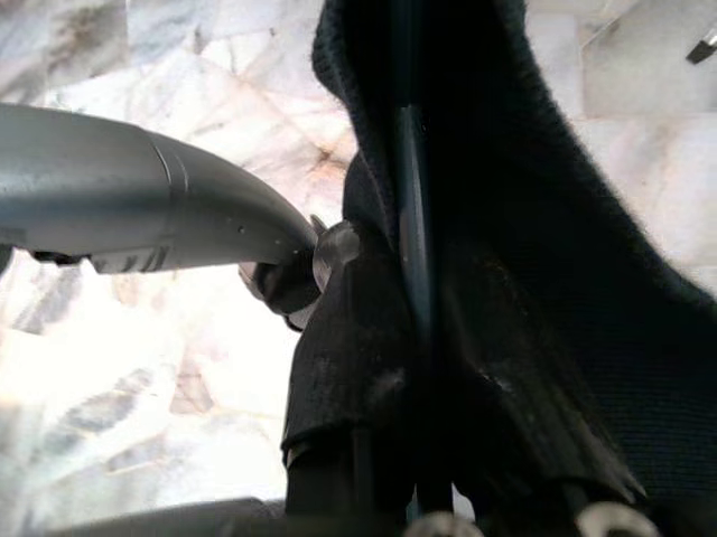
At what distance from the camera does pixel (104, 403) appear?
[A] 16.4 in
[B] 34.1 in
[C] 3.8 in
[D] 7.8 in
B
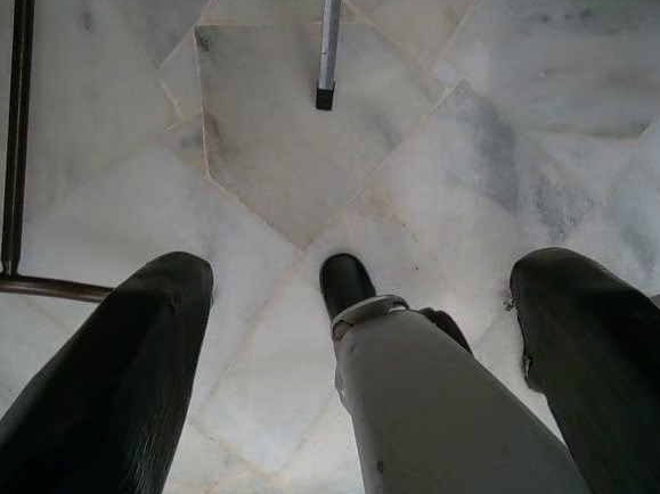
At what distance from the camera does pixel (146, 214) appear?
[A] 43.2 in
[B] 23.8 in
B
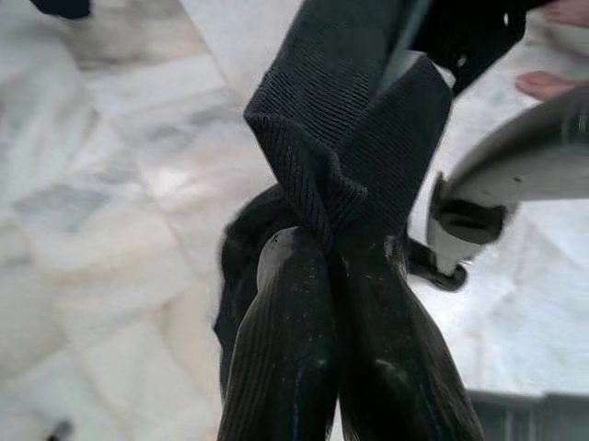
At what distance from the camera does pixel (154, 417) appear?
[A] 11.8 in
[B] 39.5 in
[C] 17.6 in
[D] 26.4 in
D
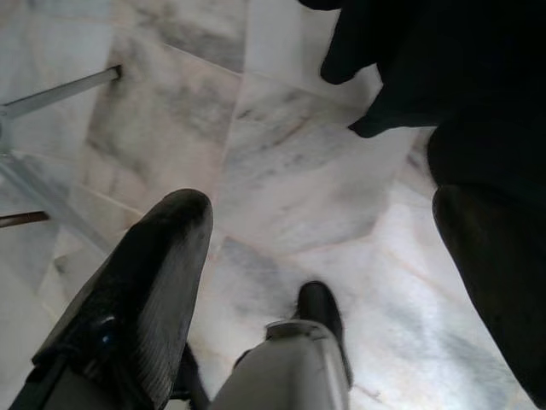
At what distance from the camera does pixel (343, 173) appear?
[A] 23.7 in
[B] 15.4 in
A
